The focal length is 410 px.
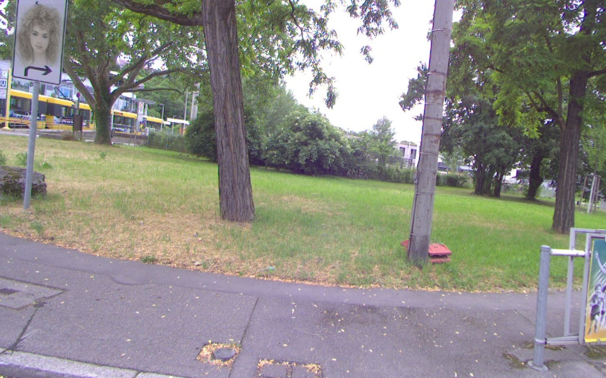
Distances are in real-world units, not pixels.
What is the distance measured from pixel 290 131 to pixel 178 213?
18.7 m

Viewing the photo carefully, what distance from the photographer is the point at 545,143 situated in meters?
24.4

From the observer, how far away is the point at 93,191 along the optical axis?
898 cm

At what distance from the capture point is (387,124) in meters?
69.4

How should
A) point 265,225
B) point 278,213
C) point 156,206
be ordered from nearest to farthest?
point 265,225 → point 156,206 → point 278,213

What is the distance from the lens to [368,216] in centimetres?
966

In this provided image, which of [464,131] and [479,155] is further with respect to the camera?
[479,155]

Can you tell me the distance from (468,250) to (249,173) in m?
4.06

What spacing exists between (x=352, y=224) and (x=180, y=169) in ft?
34.2

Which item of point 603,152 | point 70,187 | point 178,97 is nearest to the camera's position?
point 70,187

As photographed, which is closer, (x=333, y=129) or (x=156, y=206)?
(x=156, y=206)

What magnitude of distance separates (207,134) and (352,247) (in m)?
21.8

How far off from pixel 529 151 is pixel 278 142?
1594 cm

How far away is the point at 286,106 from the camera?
5530 cm

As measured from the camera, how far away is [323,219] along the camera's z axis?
850 centimetres

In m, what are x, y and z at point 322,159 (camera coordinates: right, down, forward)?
(1.44, -2.01, 28.38)

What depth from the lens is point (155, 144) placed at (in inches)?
1445

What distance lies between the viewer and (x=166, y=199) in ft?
29.0

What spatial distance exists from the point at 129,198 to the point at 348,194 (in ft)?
26.0

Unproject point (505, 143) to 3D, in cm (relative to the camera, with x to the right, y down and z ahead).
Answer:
(1179, -257, 2261)

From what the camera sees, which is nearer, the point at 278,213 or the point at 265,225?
the point at 265,225

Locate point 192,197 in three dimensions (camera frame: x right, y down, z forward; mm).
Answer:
(-2478, 175, 9542)

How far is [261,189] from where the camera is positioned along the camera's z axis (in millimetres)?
12502
